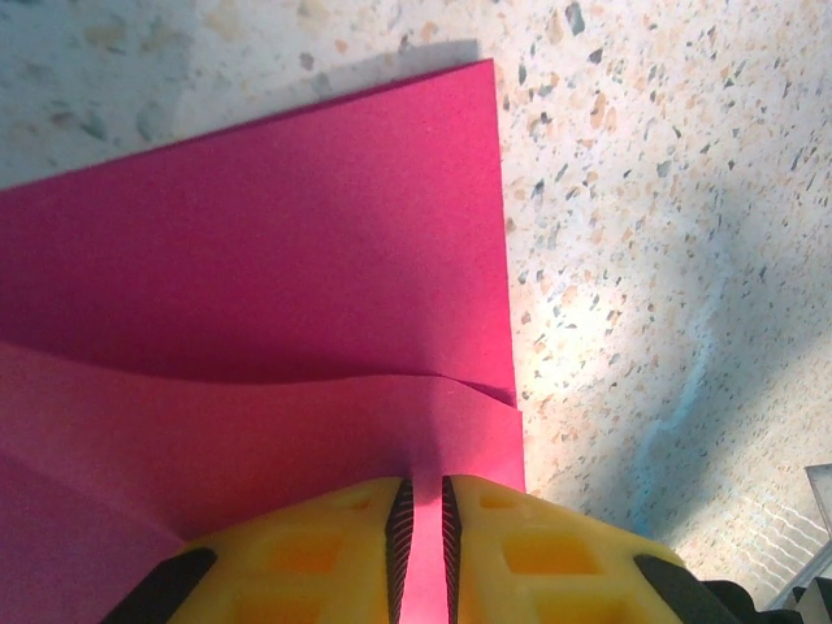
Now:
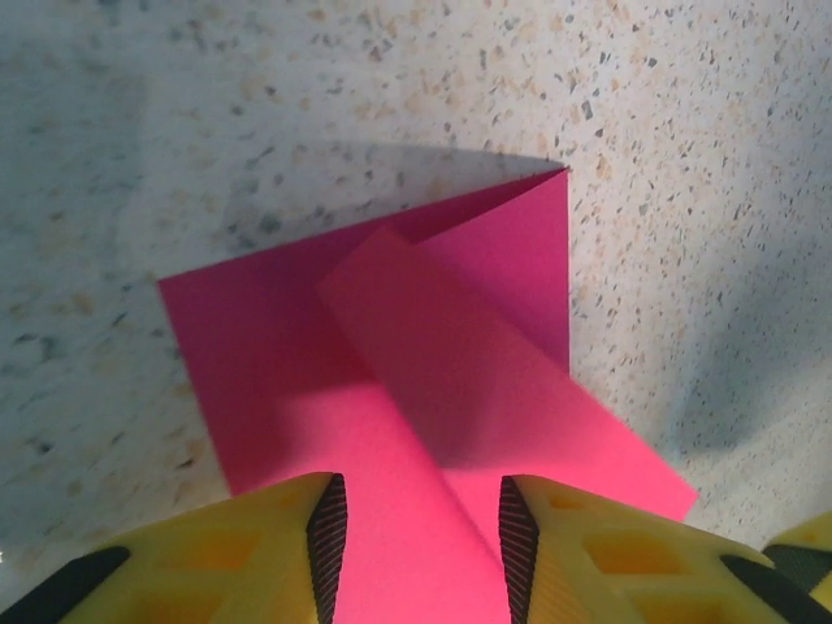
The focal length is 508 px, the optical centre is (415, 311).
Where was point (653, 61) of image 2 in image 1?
out of view
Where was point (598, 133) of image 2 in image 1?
[594, 56]
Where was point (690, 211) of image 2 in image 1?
[732, 164]
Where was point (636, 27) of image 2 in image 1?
out of view
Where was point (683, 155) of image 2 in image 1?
[727, 83]
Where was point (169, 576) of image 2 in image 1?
on the gripper
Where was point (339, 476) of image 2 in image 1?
on the gripper
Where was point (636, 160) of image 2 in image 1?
[655, 97]
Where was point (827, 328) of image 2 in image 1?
out of view
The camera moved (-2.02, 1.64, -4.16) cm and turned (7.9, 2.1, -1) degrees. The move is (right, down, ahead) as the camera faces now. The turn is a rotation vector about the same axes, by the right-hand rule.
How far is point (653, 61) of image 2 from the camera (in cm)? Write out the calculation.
Match in image 1: out of view, so can't triangulate
Estimated depth ≈ 13.3 cm
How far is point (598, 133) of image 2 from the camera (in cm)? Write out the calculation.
Match in image 1: (594, 56)
Lens distortion: small
Corrected for the turn = (594, 56) rotated by (-7.9, -2.1, 1) degrees = (568, 144)
Disparity in x = 568 - 598 = -30 px
Pixels from centre = 568 - 415 = 153 px
Depth = (focal length * move right - pixels from centre * move ahead) / disparity = (508 * (-2.02) - 153 * (-4.16)) / (-30) = (-1026.16 - (-636.48)) / (-30) = -389.68 / (-30) = 13.0 cm
